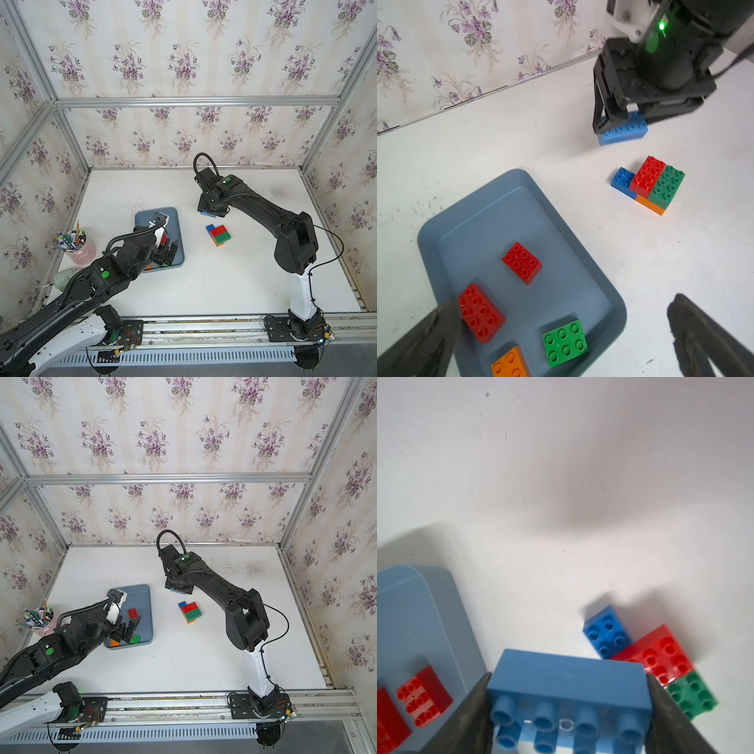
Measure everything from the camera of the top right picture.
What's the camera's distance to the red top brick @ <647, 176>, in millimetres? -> 341 mm.
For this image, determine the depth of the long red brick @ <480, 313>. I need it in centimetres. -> 26.7 cm.
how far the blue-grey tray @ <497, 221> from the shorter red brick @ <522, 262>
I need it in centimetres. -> 9.2 cm.
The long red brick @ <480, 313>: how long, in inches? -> 2.6 in.
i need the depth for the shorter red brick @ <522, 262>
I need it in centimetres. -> 29.8 cm.
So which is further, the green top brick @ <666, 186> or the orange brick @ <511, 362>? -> The green top brick.
